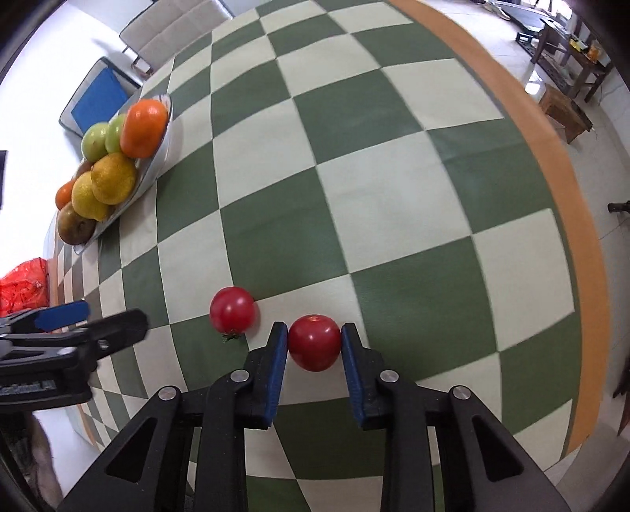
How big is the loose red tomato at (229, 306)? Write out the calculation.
True size: about 2.9 cm
Opposite edges: (221, 289), (243, 333)
Size in the image = sqrt((243 - 221)^2 + (333 - 289)^2) = 49 px
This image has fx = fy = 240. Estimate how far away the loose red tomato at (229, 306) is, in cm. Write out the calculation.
Depth = focal length * true size / size in the image = 240 * 2.9 / 49 = 14.2 cm
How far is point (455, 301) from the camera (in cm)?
11.8
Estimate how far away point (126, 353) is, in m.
0.20
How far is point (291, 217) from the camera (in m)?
0.15
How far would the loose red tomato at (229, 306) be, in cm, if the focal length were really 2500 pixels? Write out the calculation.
Depth = focal length * true size / size in the image = 2500 * 2.9 / 49 = 148.0 cm
